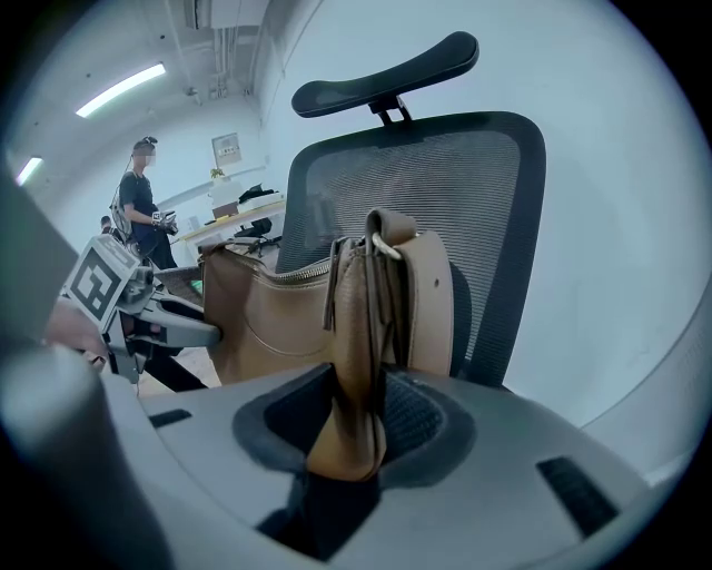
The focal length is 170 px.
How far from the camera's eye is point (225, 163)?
2.015 metres

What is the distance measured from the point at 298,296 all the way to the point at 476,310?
0.201 m

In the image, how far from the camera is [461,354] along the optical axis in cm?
18.4

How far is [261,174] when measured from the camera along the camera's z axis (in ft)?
7.900

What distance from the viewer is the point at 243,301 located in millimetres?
164

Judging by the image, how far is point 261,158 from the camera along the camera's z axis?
2.289 meters

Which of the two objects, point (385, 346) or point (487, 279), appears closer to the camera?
point (385, 346)

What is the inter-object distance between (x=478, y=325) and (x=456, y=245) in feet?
0.344

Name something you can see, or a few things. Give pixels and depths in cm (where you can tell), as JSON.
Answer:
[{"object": "chair", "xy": [445, 178], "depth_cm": 21.9}, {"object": "person", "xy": [142, 209]}]

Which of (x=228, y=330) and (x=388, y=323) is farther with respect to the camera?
(x=228, y=330)

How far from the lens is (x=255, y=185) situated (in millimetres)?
2428

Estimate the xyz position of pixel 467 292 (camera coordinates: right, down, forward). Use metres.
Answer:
(0.138, 0.012, 0.186)

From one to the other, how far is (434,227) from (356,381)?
21.0 centimetres

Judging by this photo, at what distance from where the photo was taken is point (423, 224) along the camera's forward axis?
22.1cm

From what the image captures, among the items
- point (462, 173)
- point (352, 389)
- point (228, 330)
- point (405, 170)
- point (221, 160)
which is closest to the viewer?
point (352, 389)

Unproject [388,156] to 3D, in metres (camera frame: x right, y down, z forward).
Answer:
(0.065, -0.255, 0.288)

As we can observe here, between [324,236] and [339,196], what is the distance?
9.4 centimetres

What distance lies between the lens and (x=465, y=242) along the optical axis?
0.192 m
